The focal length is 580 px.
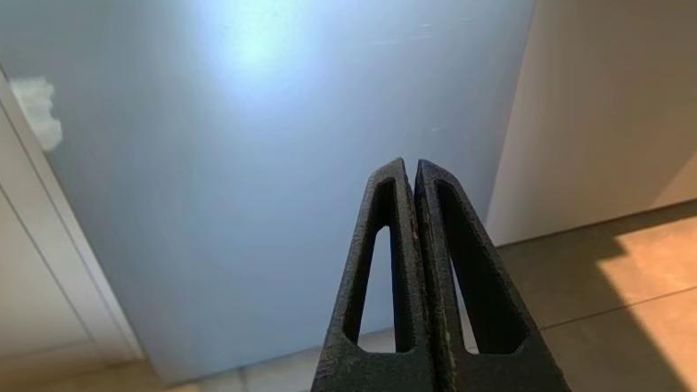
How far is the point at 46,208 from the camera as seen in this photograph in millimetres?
839

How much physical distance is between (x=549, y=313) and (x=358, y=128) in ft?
2.168

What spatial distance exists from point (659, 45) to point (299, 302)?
0.728 metres

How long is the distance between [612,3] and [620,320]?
65.7 cm

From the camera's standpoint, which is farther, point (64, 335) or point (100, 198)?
point (64, 335)

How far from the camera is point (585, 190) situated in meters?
1.134

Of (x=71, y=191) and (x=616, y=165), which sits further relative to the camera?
(x=616, y=165)

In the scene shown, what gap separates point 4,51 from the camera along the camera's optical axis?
589 mm

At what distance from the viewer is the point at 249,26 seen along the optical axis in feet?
2.092

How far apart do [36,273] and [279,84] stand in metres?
0.523

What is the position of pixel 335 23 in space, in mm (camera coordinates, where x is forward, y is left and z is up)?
(664, 15, 199)

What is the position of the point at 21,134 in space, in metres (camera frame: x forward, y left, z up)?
(0.749, 0.418, 0.080)

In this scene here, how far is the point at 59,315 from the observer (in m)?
0.995

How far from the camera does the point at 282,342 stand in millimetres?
1082

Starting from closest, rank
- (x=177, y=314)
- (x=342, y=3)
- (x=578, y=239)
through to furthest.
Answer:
(x=342, y=3)
(x=177, y=314)
(x=578, y=239)

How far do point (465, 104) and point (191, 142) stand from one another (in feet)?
1.217

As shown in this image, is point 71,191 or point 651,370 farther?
point 651,370

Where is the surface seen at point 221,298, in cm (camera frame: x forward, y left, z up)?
(94.6, 20.6, -16.3)

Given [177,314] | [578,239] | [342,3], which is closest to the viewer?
[342,3]

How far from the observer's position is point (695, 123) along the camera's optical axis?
1089mm

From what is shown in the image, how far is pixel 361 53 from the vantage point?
2.294 ft

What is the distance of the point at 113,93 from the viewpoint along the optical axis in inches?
25.63

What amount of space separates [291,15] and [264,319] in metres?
0.565
